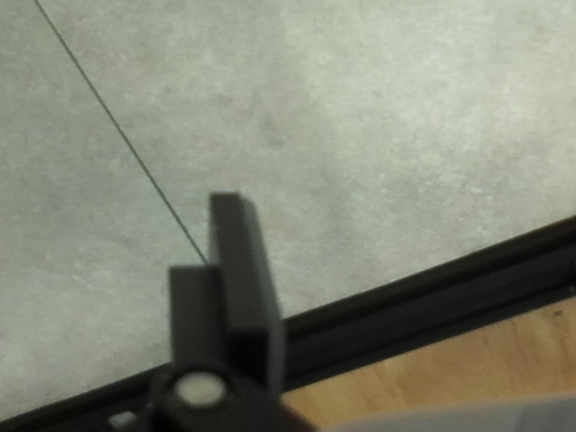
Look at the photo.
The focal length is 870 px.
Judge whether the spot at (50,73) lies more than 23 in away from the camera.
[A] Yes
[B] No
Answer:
B
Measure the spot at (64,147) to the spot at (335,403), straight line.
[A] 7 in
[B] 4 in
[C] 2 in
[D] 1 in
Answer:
A
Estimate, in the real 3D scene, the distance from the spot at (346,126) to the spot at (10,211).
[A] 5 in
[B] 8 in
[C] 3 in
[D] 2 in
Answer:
A
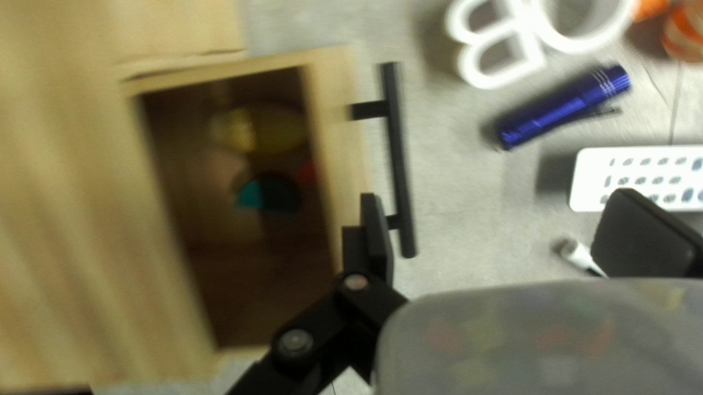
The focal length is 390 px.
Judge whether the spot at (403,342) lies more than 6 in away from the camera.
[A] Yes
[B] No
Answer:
B
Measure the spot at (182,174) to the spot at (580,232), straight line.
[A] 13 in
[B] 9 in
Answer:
A
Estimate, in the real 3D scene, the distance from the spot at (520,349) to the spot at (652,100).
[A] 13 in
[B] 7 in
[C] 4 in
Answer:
A
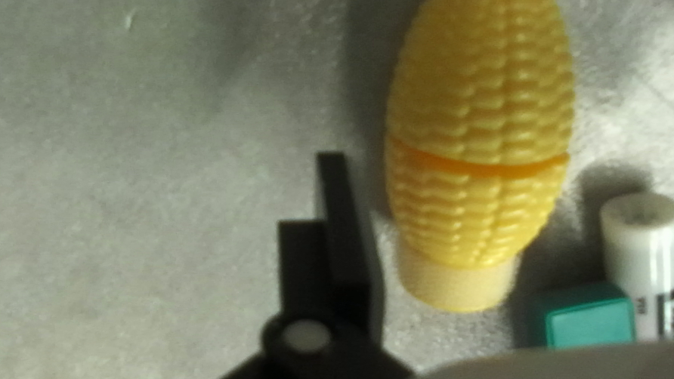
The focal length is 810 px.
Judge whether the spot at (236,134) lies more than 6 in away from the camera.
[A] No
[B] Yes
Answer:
B
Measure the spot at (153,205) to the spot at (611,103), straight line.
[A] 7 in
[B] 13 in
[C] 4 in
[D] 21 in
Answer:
C
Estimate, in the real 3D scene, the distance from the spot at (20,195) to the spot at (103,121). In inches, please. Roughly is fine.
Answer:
1 in
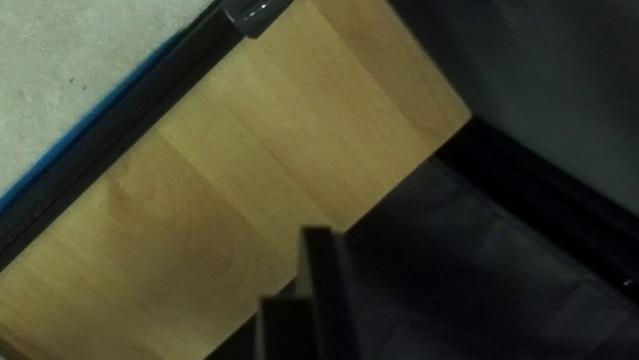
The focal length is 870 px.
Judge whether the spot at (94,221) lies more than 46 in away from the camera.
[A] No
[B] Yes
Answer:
A
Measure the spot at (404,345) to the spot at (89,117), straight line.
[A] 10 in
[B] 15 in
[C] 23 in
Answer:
B
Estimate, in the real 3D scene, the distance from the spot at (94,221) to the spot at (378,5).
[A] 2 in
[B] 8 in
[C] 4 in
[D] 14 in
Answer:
B
